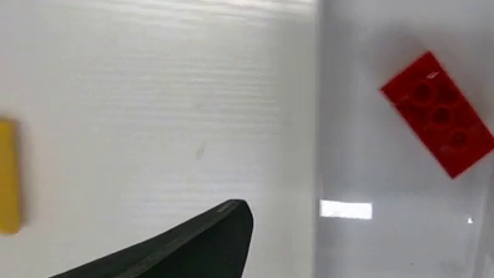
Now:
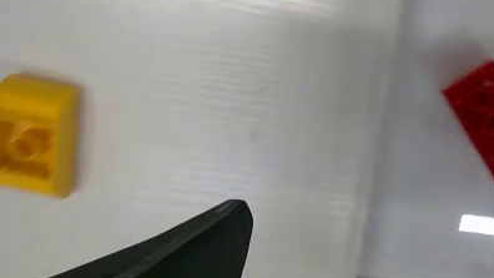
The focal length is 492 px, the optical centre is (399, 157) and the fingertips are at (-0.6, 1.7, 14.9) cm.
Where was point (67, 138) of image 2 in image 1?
[9, 174]
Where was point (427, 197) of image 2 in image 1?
[382, 199]
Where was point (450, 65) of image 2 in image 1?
[388, 61]
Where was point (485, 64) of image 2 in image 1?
[422, 56]
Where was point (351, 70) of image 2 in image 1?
[287, 76]
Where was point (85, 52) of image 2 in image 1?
[16, 84]
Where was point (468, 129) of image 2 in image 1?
[413, 125]
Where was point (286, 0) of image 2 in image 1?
[212, 11]
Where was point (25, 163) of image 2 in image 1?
out of view
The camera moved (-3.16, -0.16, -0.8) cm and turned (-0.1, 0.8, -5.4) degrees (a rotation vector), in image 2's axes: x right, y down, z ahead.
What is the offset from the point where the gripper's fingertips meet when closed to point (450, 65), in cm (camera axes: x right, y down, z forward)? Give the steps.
Same point in image 1: (388, 61)
Lens distortion: small
Without the rotation = (388, 61) rotated by (0.1, -0.8, 5.4) degrees = (390, 59)
Disparity in x = 390 − 450 = -60 px
Pixels from centre = 390 − 399 = -9 px
Depth = (focal length × move right − pixels from centre × move ahead) / disparity = (492 × (-3.16) − (-9) × (-0.8)) / (-60) = (-1554.72 − 7.2) / (-60) = -1561.92 / (-60) = 26.0 cm
Right of the camera = (x − centre x) × depth / focal length = (450 − 399) × 26.0 / 492 = 2.7 cm
Down from the camera = (y − centre y) × depth / focal length = (65 − 157) × 26.0 / 492 = -4.9 cm
Offset = (right, down, depth) − fingertips = (2.7, -4.9, 26.0) − (-0.6, 1.7, 14.9) = (3.3, -6.6, 11.1) cm
Is that point where the fingertips would close? no
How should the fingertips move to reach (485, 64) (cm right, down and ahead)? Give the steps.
Same point in image 1: (422, 56)
Lens distortion: small
Without the rotation = (422, 56) rotated by (0.1, -0.8, 5.4) degrees = (425, 57)
Disparity in x = 425 − 485 = -60 px
Pixels from centre = 425 − 399 = 26 px
Depth = (focal length × move right − pixels from centre × move ahead) / disparity = (492 × (-3.16) − 26 × (-0.8)) / (-60) = (-1554.72 − (-20.8)) / (-60) = -1533.92 / (-60) = 25.6 cm
Right of the camera = (x − centre x) × depth / focal length = (485 − 399) × 25.6 / 492 = 4.5 cm
Down from the camera = (y − centre y) × depth / focal length = (64 − 157) × 25.6 / 492 = -4.8 cm
Offset = (right, down, depth) − fingertips = (4.5, -4.8, 25.6) − (-0.6, 1.7, 14.9) = (5.1, -6.5, 10.7) cm
Is that point where the fingertips would close? no
